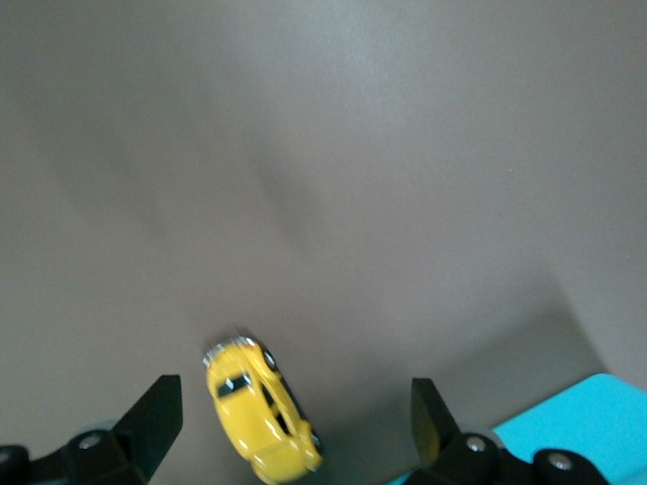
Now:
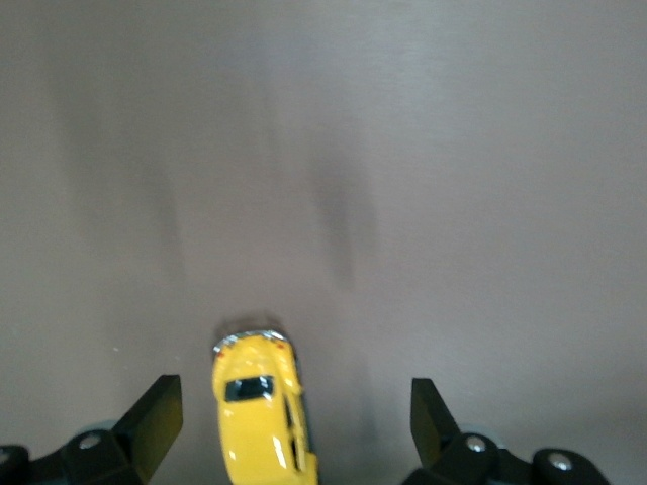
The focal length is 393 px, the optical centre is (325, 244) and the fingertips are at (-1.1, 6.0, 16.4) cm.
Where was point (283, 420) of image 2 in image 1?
[264, 401]
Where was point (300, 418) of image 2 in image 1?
[282, 397]
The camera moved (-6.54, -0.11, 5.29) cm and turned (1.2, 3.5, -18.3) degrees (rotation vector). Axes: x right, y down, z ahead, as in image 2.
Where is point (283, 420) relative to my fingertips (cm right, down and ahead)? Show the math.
In image 1: (264, 401)
Lens distortion: small
With the camera's turn undone = (264, 401) rotated by (-1.2, -3.5, 18.3) degrees = (190, 381)
Parallax in x = 190 − 283 = -93 px
Pixels from centre = 190 − 325 = -135 px
Depth = (focal length × move right − pixels from centre × move ahead) / parallax = (393 × (-6.54) − (-135) × 5.29) / (-93) = (-2570.22 − (-714.15)) / (-93) = -1856.07 / (-93) = 20.0 cm
Right of the camera ≈ -2.2 cm
Down from the camera ≈ 9.1 cm
Offset = (right, down, depth) − fingertips = (-2.2, 9.1, 20.0) − (-1.1, 6.0, 16.4) = (-1.1, 3.1, 3.6) cm
If I closed now, would that point be between the fingertips? no
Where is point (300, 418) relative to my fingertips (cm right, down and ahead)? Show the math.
In image 1: (282, 397)
Lens distortion: small
With the camera's turn undone = (282, 397) rotated by (-1.2, -3.5, 18.3) degrees = (209, 383)
Parallax in x = 209 − 300 = -91 px
Pixels from centre = 209 − 325 = -116 px
Depth = (focal length × move right − pixels from centre × move ahead) / parallax = (393 × (-6.54) − (-116) × 5.29) / (-91) = (-2570.22 − (-613.64)) / (-91) = -1956.58 / (-91) = 21.5 cm
Right of the camera = (x − centre x) × depth / focal length = (300 − 325) × 21.5 / 393 = -1.4 cm
Down from the camera = (y − centre y) × depth / focal length = (418 − 244) × 21.5 / 393 = 9.5 cm
Offset = (right, down, depth) − fingertips = (-1.4, 9.5, 21.5) − (-1.1, 6.0, 16.4) = (-0.3, 3.5, 5.1) cm
If I closed now, would that point be between the fingertips? no
